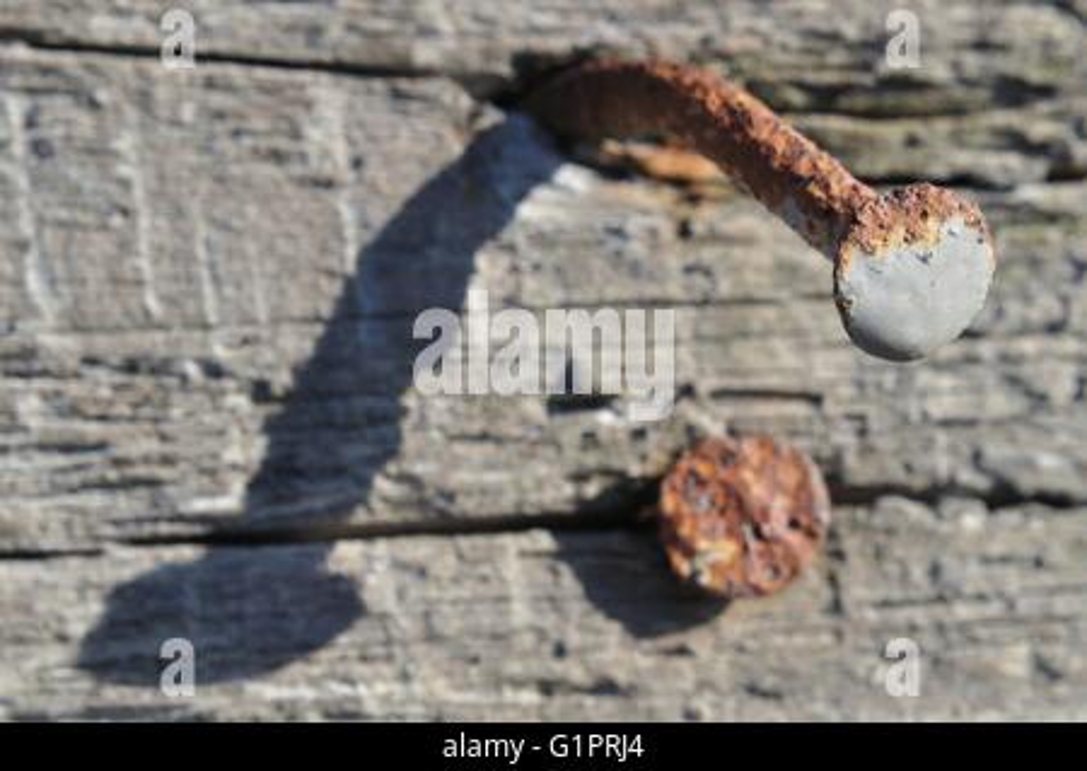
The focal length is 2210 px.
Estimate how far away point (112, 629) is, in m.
0.140
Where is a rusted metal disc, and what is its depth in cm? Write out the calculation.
Location: (742, 516)
Opposite edges: (663, 535), (827, 496)
Size in the image = √((827 − 663)² + (535 − 496)²) = 169 px
Actual size ≈ 1.1 cm
Depth = focal length × actual size ÷ size in the image = 2210 × 1.1 ÷ 169 = 14.4 cm
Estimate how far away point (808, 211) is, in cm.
11.6
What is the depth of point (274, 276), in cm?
13.7
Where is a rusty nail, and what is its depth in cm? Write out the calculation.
Location: (808, 187)
Opposite edges: (580, 66), (981, 303)
Size in the image = √((981 − 580)² + (303 − 66)²) = 466 px
Actual size ≈ 2.4 cm
Depth = focal length × actual size ÷ size in the image = 2210 × 2.4 ÷ 466 = 11.4 cm
